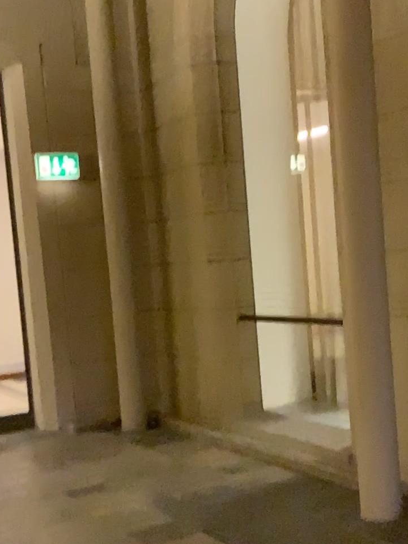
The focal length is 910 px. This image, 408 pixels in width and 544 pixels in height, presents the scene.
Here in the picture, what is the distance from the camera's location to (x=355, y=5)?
4.57 metres

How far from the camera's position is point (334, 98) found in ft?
14.8

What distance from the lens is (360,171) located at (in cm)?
456

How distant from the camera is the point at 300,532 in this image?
4527 millimetres
